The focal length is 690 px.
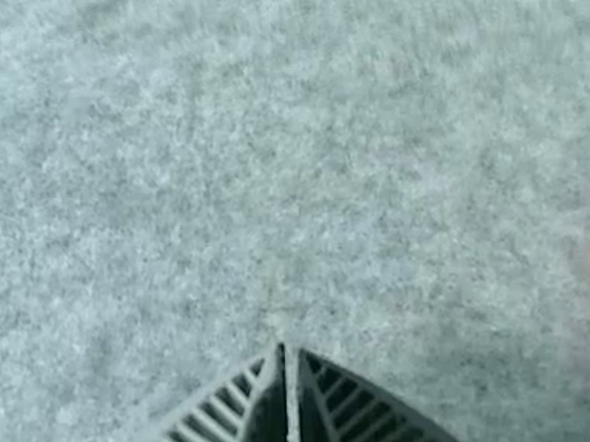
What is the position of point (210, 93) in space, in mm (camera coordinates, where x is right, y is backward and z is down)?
(-25, -210, -38)

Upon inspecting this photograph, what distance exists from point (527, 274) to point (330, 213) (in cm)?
5.3

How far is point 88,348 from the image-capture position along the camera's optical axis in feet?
0.638

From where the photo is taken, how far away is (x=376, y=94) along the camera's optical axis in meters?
0.192

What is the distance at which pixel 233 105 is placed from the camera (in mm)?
206

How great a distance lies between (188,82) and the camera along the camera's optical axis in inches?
8.43

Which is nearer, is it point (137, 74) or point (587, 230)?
point (587, 230)

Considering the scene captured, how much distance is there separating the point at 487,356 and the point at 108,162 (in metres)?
0.126

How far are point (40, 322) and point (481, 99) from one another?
138 millimetres

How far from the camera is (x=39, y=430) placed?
0.192 metres

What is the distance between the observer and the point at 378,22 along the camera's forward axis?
0.662 feet

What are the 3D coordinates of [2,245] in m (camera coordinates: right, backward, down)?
(-0.089, -0.221, 0.008)

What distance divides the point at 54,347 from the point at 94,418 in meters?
0.027

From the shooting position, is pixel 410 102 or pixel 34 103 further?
pixel 34 103

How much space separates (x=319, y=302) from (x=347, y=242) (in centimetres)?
1.7

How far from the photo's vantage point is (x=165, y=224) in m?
0.198

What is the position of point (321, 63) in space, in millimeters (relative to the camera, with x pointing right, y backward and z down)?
(8, -202, -45)

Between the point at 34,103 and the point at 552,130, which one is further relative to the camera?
the point at 34,103

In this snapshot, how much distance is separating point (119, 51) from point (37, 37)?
0.036 metres

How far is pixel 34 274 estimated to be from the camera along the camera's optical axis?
0.697ft

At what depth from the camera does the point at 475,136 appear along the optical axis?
17.9cm
